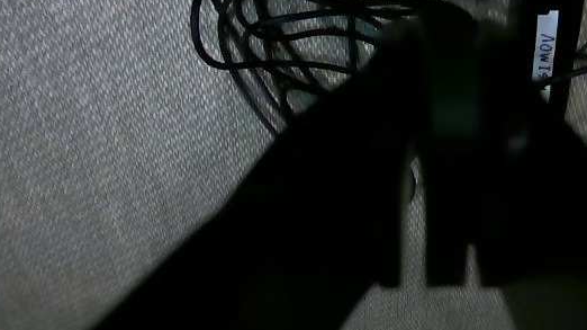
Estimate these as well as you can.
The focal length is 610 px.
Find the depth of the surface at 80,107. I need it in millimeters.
It's roughly 736 millimeters from the lens.

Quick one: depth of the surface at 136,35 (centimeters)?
Estimated at 67 centimeters.

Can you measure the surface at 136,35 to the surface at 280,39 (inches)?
6 inches or so.

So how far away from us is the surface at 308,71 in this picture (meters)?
I'd estimate 0.66 meters.

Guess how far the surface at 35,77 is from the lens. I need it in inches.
28 inches, roughly.

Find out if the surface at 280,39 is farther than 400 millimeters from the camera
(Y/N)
Y

